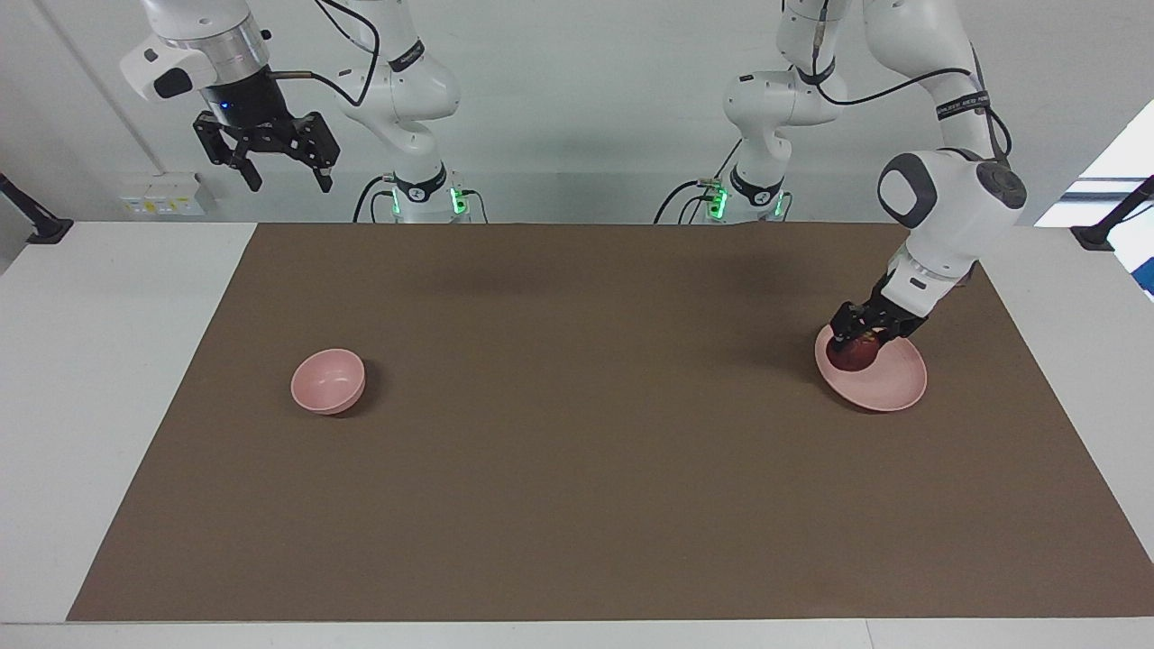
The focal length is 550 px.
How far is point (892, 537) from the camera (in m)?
0.847
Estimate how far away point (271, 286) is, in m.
1.127
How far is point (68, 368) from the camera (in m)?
1.000
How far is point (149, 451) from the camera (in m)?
0.909
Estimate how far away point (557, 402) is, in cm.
97.8
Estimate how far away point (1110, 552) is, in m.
0.844
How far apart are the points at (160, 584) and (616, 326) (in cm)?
81.9
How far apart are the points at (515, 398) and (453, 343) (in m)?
0.169
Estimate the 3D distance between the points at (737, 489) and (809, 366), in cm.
28.2
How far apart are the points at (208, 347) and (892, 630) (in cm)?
122.5
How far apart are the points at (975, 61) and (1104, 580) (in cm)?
78.0
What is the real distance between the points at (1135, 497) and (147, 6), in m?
1.468
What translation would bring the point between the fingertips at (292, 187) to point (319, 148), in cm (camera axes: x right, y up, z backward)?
6.5, 2.9, 6.4
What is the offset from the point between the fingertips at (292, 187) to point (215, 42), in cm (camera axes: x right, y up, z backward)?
2.4, 8.9, 18.9
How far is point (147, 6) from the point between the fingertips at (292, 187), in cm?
24.2
